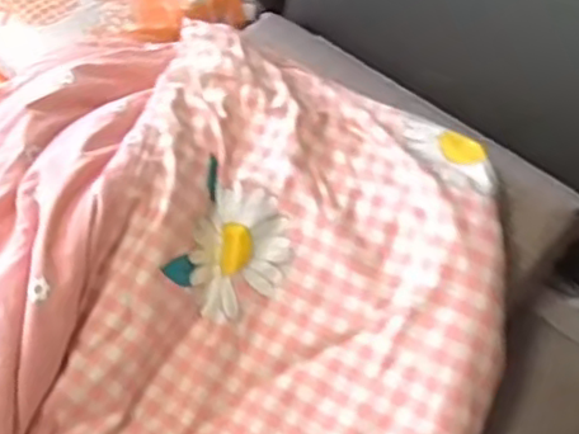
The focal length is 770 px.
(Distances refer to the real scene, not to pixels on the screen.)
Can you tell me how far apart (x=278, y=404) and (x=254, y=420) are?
33 millimetres

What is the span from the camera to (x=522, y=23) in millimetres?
1094

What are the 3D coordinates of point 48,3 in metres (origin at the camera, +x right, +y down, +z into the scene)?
(-0.388, -0.345, 1.208)

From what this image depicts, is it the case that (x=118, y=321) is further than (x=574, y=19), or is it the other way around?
(x=574, y=19)

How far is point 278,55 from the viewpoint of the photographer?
1099 mm

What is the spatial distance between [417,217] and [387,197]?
0.147 ft

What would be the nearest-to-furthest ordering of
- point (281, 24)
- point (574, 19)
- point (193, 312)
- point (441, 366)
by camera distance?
1. point (441, 366)
2. point (193, 312)
3. point (574, 19)
4. point (281, 24)

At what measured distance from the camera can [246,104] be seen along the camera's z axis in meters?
1.025

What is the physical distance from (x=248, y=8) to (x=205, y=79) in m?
0.297

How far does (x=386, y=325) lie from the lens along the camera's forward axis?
2.898ft

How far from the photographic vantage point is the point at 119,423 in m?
0.867

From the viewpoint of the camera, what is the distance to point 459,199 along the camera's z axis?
906 millimetres

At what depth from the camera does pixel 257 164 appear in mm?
977

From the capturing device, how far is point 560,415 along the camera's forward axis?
92.7 cm

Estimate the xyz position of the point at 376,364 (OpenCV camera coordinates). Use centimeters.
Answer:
(9.6, 16.4, 87.5)

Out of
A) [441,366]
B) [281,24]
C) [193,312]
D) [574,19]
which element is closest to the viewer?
[441,366]

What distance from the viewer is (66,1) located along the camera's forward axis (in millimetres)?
1216

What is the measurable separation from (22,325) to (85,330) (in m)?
0.083

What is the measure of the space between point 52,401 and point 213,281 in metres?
0.237

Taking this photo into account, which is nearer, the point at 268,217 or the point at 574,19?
the point at 268,217

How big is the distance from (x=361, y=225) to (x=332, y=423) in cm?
22.9

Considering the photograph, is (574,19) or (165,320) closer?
(165,320)

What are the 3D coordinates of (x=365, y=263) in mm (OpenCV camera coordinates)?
(87, 54, 910)
